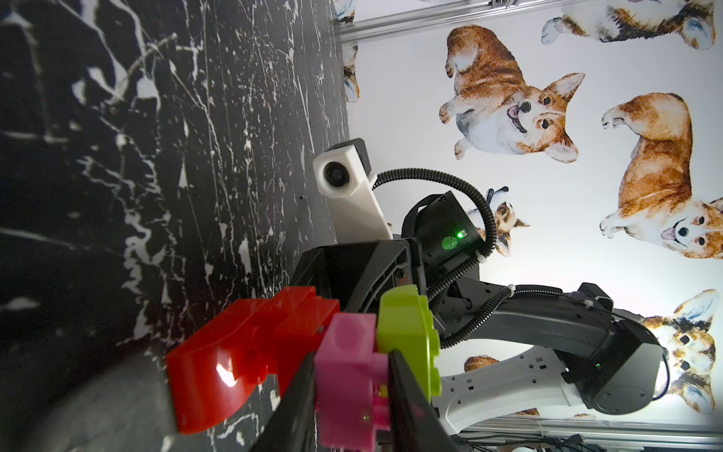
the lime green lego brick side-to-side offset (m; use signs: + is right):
+0.02
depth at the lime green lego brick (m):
0.09
